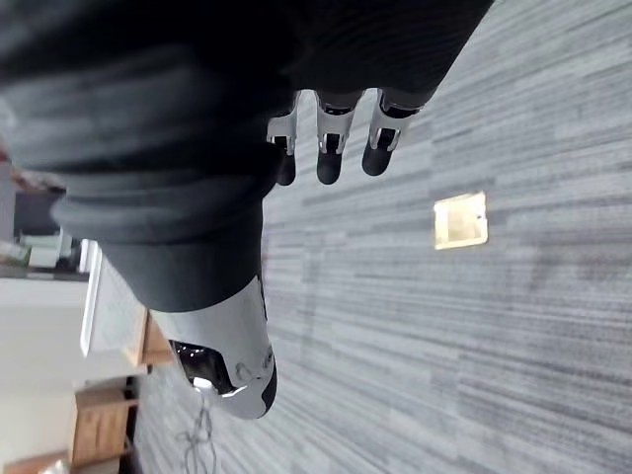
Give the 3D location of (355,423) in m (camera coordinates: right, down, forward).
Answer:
(0.138, 0.513, 0.876)

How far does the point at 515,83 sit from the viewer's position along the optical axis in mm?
634

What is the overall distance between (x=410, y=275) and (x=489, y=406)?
0.32 metres

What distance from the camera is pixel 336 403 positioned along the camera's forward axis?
942mm

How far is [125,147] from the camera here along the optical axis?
48mm

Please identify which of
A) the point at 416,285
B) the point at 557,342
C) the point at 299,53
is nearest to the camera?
the point at 299,53

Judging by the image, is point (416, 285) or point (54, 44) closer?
point (54, 44)

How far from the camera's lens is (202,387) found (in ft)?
0.36

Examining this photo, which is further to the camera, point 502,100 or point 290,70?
point 502,100

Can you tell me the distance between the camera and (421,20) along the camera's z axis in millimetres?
73

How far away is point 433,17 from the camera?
0.07 metres

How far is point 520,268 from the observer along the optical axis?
596 mm

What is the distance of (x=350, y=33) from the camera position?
2.67 inches

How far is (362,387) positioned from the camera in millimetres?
864

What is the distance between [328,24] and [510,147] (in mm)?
723

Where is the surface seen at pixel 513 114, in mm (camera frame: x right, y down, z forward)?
(435, -286, 633)

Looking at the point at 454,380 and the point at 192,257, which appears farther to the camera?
the point at 454,380

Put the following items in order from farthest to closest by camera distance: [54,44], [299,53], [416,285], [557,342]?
[416,285] → [557,342] → [299,53] → [54,44]

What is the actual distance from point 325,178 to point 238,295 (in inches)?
5.63

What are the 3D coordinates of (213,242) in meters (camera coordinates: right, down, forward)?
(-0.020, -0.001, 0.065)

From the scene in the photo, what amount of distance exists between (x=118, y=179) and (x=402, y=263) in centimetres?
79.8

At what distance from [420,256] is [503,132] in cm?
32.3

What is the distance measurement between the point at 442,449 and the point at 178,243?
834mm
